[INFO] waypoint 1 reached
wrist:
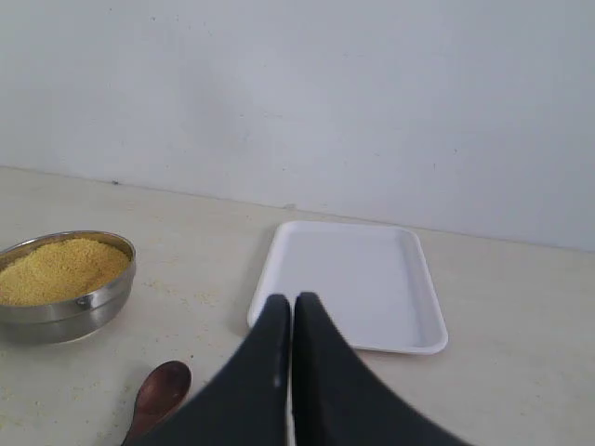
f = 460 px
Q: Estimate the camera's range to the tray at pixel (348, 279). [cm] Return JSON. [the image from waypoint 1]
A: {"estimate_cm": 55.1}
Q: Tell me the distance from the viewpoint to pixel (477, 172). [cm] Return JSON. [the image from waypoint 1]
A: {"estimate_cm": 63.3}
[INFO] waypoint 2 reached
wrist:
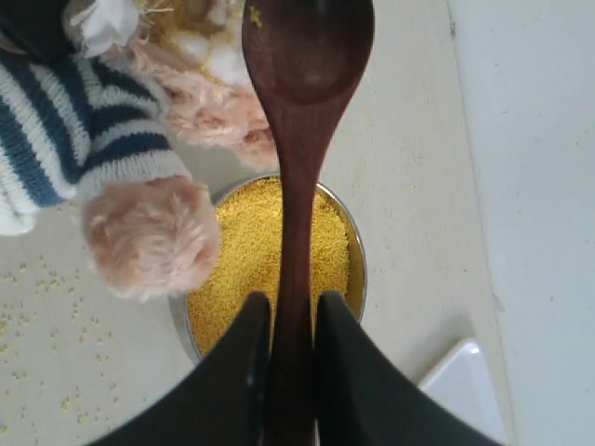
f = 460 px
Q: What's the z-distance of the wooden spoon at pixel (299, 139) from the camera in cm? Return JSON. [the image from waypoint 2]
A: {"estimate_cm": 10.7}
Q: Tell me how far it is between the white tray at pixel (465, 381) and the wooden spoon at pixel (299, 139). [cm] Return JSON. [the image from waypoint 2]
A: {"estimate_cm": 48.8}
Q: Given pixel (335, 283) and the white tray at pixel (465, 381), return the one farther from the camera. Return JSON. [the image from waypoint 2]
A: {"estimate": "white tray at pixel (465, 381)"}
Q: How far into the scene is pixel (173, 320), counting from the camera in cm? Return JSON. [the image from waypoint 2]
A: {"estimate_cm": 30.5}
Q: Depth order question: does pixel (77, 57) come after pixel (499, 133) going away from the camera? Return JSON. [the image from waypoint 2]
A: {"estimate": false}
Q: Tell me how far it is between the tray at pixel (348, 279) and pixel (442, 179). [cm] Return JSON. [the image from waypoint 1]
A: {"estimate_cm": 21.7}
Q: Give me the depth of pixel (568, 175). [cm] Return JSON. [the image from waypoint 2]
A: {"estimate_cm": 46.3}
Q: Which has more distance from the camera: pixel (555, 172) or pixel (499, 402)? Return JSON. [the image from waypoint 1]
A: {"estimate": "pixel (555, 172)"}
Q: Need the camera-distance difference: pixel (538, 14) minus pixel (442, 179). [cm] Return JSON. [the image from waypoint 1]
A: {"estimate_cm": -11.4}
